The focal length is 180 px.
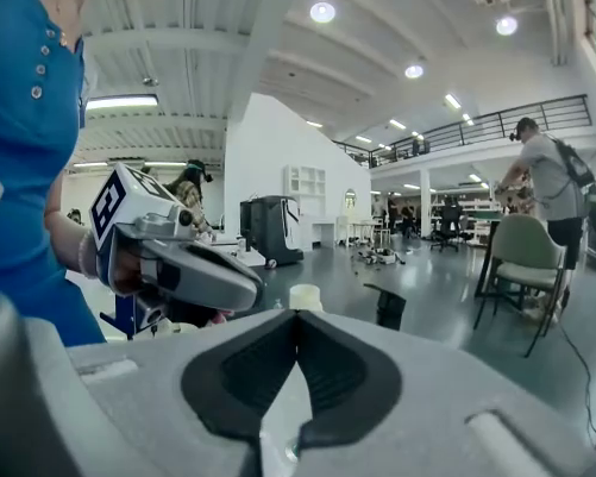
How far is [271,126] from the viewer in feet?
11.426

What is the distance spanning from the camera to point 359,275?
226.8 centimetres

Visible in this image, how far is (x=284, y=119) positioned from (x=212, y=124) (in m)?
1.712

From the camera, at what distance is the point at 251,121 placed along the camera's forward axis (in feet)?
10.528

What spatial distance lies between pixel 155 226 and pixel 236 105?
9.377 ft

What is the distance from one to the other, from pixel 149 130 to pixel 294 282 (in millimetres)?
4100

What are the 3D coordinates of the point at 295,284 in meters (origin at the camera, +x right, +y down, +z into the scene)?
(-0.027, 0.527, 2.015)

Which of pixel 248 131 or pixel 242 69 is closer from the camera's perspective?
pixel 242 69

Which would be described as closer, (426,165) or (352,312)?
(352,312)

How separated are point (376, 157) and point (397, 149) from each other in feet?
3.173

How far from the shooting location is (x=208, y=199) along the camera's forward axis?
15.883 feet

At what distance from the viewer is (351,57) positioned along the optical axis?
13.264 ft

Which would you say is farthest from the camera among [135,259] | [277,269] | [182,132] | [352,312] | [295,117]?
[295,117]

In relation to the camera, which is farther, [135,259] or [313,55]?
[313,55]

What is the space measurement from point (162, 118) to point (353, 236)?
16.506 feet

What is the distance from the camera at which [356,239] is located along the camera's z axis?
4649 mm

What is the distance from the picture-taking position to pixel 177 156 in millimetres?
3960

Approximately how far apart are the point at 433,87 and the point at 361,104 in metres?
3.237

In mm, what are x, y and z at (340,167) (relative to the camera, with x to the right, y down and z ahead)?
(1165, -1923, 4527)

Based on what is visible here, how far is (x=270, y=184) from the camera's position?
3.665m

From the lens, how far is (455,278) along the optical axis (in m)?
1.798

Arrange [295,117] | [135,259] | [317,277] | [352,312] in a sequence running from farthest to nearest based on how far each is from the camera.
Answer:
[295,117], [317,277], [352,312], [135,259]

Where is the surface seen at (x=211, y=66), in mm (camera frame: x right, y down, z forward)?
(-1064, -2038, 1459)
